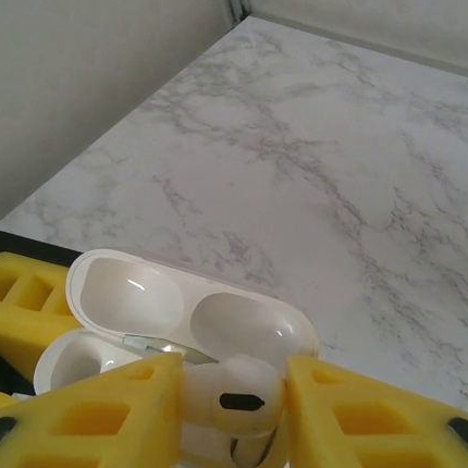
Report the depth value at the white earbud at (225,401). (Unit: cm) 8.3 centimeters
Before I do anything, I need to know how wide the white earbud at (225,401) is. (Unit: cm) 2.0 centimeters
